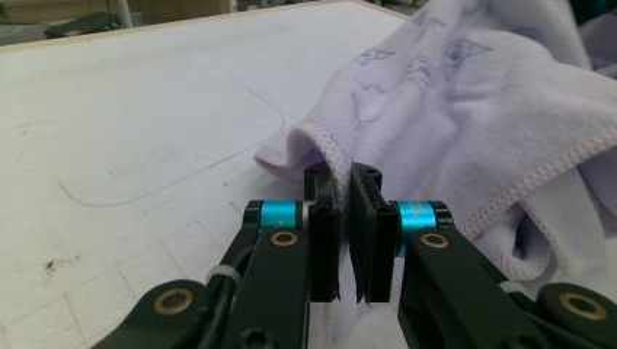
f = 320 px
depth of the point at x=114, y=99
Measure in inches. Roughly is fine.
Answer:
approximately 9 inches
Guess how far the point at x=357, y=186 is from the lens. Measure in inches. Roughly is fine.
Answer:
approximately 4 inches
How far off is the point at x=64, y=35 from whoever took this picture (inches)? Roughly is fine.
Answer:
approximately 66 inches
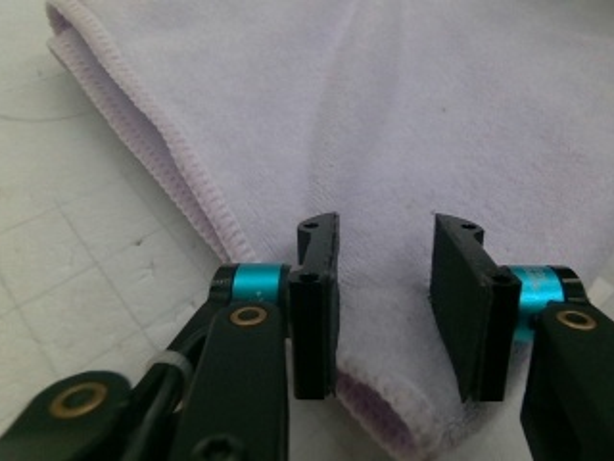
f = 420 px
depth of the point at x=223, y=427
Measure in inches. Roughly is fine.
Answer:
approximately 2 inches
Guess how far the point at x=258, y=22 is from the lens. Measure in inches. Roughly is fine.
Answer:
approximately 7 inches
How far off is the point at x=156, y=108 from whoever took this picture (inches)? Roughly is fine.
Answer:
approximately 5 inches
